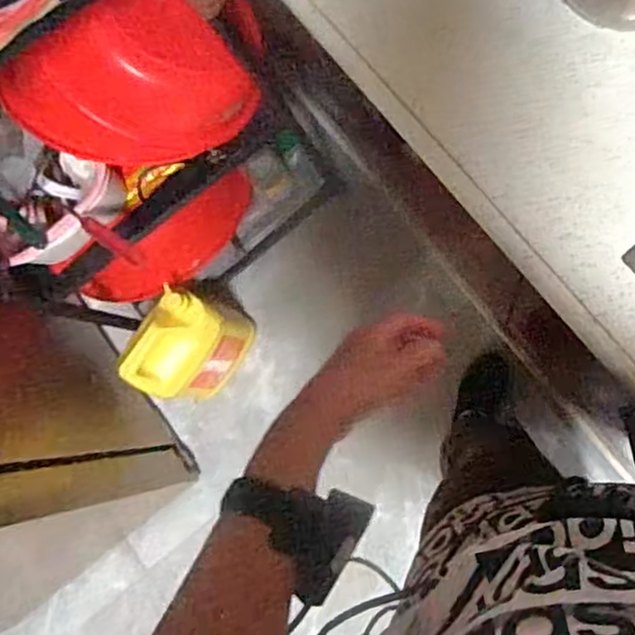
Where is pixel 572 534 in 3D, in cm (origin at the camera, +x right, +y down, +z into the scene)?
(14.2, 11.9, 34.3)

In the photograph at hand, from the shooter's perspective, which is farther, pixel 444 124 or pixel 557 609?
pixel 444 124

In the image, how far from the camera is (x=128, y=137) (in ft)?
3.18

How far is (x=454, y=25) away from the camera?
25.49 inches

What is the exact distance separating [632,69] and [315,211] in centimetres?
90.9

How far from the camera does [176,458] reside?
1453 millimetres

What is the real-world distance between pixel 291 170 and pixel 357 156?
5.61 inches

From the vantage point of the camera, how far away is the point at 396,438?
140.1 centimetres

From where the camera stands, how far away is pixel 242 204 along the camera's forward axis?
1396mm

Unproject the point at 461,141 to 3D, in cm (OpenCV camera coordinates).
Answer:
(15.0, -18.2, 62.8)

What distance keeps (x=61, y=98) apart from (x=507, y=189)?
632 mm

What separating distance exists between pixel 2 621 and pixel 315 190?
1.06m

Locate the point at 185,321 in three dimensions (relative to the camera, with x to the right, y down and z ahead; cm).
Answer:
(-21.1, -0.2, 124.0)

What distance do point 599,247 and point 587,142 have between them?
0.363 ft

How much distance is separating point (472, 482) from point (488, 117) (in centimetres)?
38.5

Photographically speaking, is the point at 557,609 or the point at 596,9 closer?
the point at 557,609

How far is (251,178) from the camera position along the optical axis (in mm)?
1375

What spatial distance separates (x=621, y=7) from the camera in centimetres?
54.9

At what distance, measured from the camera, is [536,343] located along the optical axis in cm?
129.3

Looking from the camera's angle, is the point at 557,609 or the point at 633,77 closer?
the point at 557,609

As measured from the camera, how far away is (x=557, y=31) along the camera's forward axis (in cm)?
61.3
